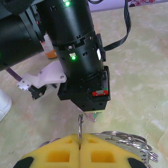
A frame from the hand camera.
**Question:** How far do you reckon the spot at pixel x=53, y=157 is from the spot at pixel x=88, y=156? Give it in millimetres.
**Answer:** It comes to 18 millimeters.

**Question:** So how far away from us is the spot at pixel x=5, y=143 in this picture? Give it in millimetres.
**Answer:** Close to 308 millimeters.

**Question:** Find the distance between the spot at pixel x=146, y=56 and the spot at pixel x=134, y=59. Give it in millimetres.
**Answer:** roughly 31 millimeters

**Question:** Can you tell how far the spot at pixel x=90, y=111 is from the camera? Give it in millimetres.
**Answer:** I'd estimate 253 millimeters.

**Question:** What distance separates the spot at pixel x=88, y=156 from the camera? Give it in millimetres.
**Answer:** Close to 66 millimeters.

